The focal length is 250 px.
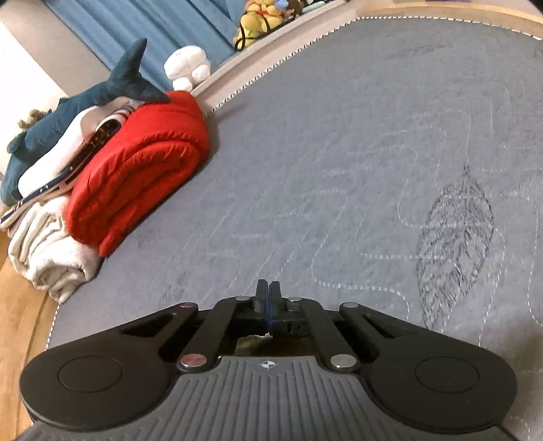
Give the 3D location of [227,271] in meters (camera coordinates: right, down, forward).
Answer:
(-0.060, 0.062, 0.350)

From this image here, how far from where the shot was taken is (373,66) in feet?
1.51

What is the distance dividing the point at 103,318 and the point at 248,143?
23.72 inches

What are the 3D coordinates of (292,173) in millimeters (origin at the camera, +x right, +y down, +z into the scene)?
(34, -86, 395)

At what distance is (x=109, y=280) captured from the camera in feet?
2.24

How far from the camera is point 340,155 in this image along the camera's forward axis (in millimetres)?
348

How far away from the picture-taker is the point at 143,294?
47.5cm

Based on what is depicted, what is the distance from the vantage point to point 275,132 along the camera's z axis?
0.53m

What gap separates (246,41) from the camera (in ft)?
3.58

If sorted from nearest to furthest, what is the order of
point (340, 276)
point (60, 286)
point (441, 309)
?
point (441, 309), point (340, 276), point (60, 286)

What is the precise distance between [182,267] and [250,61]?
0.97m

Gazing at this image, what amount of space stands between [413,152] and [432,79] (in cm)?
20.0

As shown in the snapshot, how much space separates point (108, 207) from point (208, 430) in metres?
0.84

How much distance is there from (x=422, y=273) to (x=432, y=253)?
0.069ft

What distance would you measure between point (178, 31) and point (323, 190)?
1.74 metres

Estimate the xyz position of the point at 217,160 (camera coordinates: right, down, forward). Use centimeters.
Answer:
(-14.3, -17.8, 65.1)

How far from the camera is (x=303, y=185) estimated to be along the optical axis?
14.15 inches

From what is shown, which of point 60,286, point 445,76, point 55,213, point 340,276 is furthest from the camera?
point 60,286

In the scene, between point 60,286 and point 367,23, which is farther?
point 60,286

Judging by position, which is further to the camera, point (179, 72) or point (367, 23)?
point (179, 72)

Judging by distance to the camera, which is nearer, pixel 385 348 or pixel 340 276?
pixel 385 348

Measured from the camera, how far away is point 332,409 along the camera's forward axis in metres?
0.04

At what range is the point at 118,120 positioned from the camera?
2.166 ft
